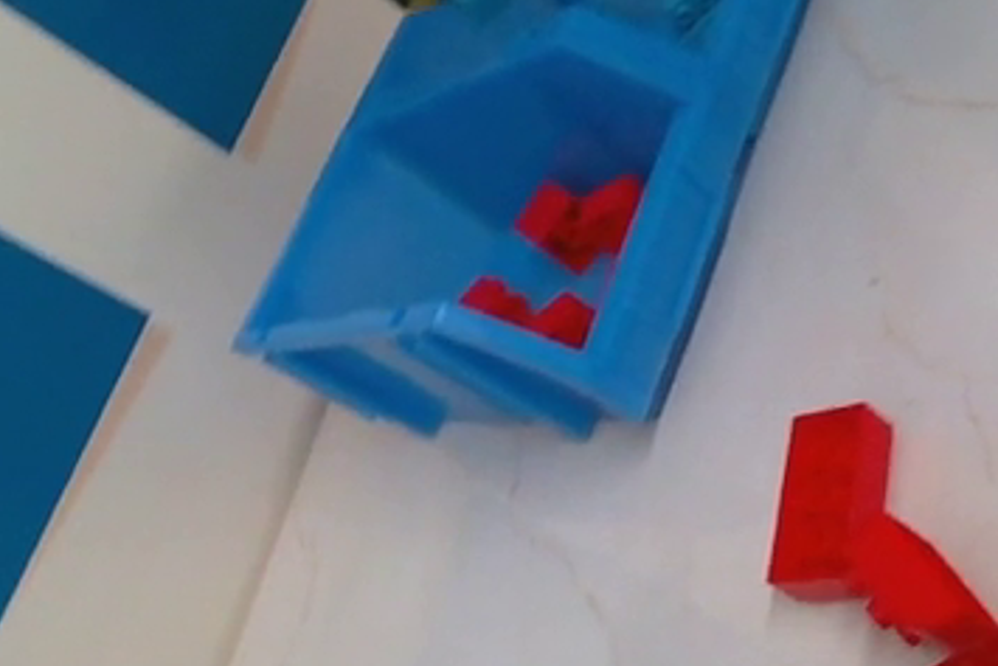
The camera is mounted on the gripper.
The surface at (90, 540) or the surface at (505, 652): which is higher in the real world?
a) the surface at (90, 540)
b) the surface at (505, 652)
a)
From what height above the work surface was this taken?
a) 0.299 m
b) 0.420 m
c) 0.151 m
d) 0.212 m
a)
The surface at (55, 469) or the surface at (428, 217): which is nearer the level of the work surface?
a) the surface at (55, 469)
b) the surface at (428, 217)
b)
